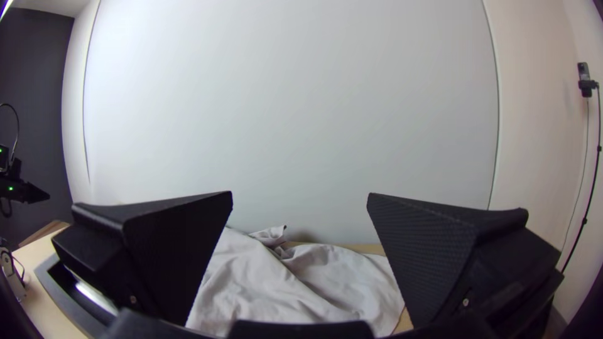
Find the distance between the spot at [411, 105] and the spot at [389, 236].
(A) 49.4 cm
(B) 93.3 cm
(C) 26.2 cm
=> (A)
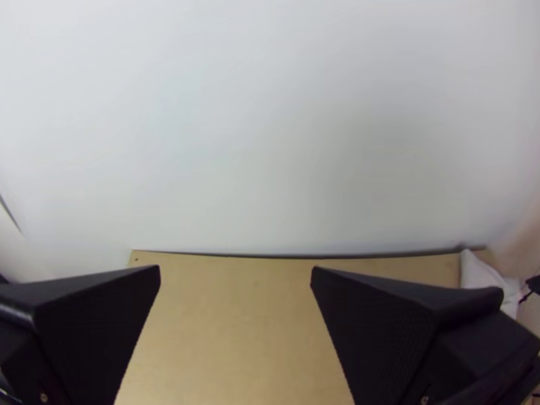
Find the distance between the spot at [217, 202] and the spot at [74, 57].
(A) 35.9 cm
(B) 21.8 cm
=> (A)
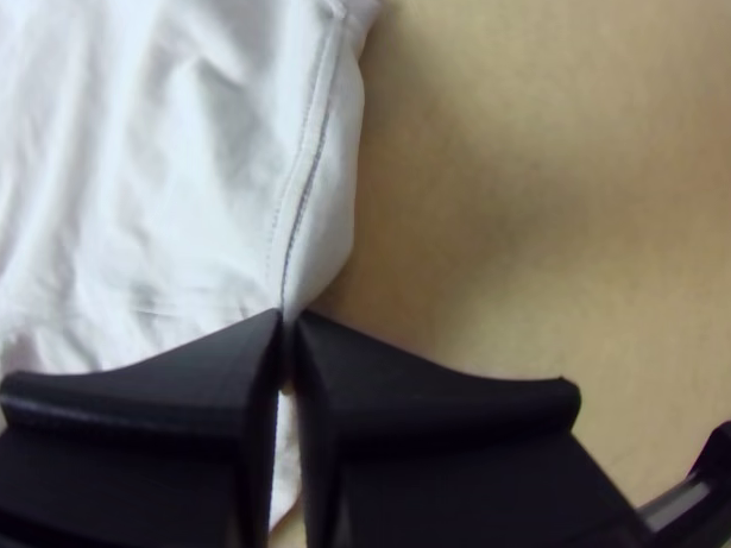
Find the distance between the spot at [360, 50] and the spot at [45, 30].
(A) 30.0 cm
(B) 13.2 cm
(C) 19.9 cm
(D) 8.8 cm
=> (C)
